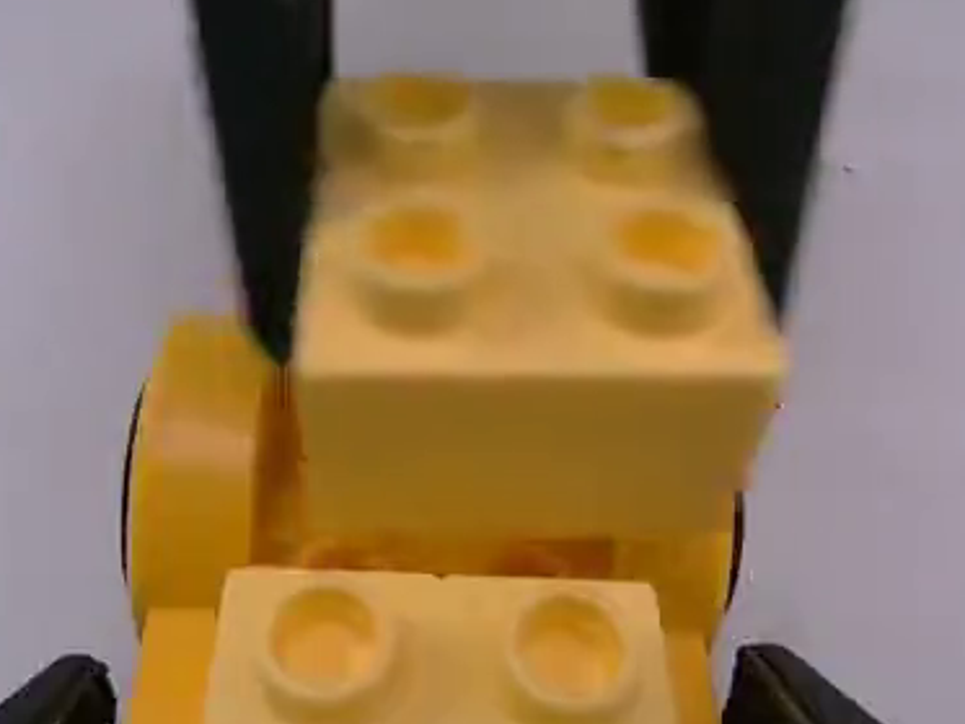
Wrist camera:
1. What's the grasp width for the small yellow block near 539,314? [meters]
0.034 m wide.
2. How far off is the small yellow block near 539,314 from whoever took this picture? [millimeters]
I'd say 74 mm.
